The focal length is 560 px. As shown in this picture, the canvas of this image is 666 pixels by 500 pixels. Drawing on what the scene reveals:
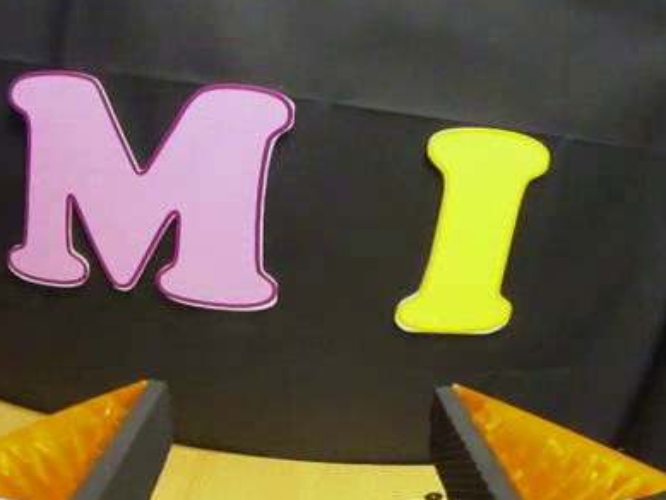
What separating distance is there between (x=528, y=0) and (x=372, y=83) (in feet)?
0.803

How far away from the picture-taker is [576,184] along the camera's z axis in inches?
26.51

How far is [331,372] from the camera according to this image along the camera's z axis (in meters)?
0.736

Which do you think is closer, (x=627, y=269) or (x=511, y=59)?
(x=511, y=59)

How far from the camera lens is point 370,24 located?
1.959 ft

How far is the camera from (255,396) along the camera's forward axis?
2.471ft

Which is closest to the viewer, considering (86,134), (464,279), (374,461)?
(86,134)

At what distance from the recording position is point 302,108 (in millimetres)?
616

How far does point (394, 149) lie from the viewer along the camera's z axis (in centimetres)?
63.8

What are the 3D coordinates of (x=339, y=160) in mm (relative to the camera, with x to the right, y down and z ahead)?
(9, -119, 636)

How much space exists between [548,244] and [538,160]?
12.8cm

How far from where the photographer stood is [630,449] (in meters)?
0.794

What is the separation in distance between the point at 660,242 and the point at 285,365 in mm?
567

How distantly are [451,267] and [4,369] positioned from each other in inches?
26.97

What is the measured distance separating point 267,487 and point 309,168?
1.739 ft

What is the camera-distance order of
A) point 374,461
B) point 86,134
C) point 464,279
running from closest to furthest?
point 86,134
point 464,279
point 374,461

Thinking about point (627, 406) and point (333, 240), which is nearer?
point (333, 240)

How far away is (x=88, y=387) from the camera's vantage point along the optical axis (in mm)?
749

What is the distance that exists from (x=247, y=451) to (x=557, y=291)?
1.733ft

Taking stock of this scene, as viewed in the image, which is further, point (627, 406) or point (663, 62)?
point (627, 406)

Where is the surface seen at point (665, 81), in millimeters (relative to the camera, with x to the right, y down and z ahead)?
(479, -244, 647)

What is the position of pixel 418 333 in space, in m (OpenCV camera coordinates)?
(0.112, 0.127, 0.717)

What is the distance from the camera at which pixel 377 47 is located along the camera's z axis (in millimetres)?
604
